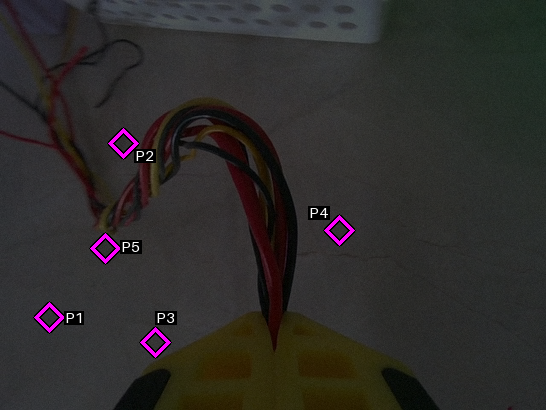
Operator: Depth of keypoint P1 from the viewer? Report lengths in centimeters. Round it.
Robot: 25
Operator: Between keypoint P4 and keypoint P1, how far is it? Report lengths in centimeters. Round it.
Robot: 23
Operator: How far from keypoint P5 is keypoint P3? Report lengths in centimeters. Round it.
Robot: 7
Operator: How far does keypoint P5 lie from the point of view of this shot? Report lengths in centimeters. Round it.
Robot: 23
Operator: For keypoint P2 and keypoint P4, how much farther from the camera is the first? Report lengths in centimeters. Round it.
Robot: 5
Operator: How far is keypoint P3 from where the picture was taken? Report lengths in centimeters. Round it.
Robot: 22
